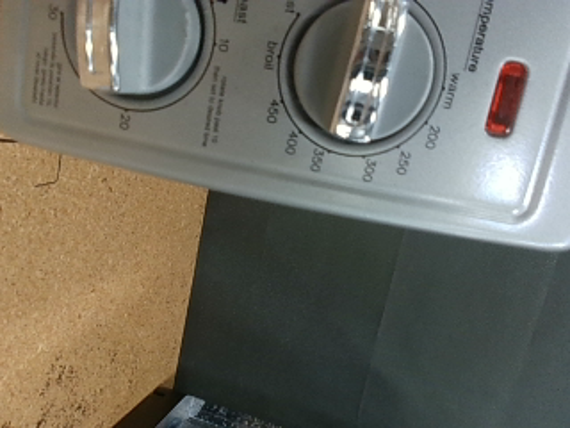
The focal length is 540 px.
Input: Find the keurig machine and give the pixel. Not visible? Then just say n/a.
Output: n/a
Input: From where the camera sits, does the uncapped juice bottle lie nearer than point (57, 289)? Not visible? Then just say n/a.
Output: n/a
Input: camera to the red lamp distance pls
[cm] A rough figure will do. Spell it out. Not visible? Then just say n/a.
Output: Fourteen centimetres.
